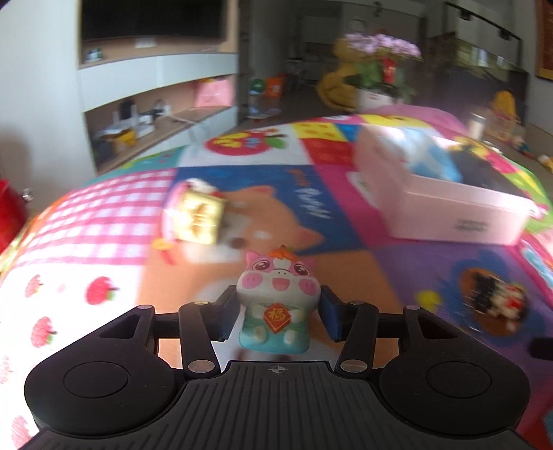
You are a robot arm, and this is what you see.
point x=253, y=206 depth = 28 cm
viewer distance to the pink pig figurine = 12 cm
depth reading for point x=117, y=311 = 16 cm
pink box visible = Y
